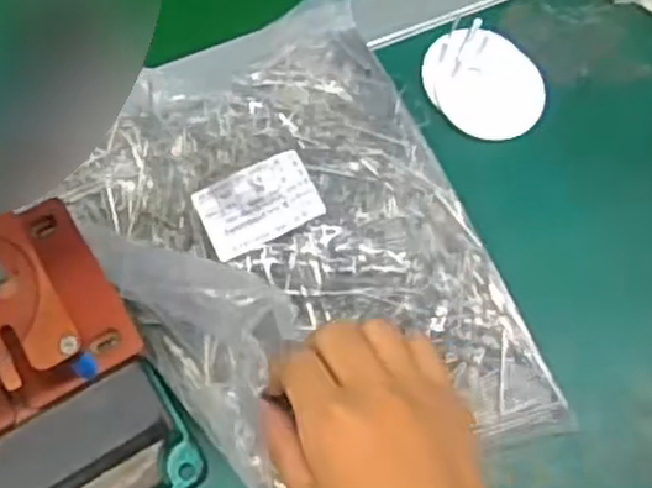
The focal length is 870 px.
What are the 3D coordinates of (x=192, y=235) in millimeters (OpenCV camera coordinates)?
(-70, -5, 454)

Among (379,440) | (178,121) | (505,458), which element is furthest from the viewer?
(178,121)

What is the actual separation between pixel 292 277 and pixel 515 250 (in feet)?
0.43

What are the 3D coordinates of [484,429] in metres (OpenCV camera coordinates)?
(0.077, 0.090, 0.428)

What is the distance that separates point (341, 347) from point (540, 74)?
0.22 metres

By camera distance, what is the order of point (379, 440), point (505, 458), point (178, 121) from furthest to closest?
point (178, 121)
point (505, 458)
point (379, 440)

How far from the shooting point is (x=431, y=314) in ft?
1.41

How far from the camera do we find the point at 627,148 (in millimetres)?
497

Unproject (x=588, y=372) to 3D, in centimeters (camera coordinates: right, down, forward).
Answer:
(13.6, 6.7, 45.8)

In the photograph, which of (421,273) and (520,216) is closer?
(421,273)

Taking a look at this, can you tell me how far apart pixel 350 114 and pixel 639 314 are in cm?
18.9

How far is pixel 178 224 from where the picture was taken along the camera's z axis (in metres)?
0.46

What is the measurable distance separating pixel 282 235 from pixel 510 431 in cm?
14.9

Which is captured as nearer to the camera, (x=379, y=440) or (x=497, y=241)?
(x=379, y=440)

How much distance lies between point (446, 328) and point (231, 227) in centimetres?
11.9

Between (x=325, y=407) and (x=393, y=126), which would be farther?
(x=393, y=126)

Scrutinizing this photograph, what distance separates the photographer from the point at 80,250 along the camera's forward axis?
1.308ft

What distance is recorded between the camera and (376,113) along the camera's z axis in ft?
1.59

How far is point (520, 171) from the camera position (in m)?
0.50

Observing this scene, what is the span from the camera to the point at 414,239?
44.7 cm

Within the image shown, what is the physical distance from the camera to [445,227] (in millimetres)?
456

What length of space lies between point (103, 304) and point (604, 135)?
0.975ft

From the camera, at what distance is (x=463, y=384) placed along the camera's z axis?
0.43m
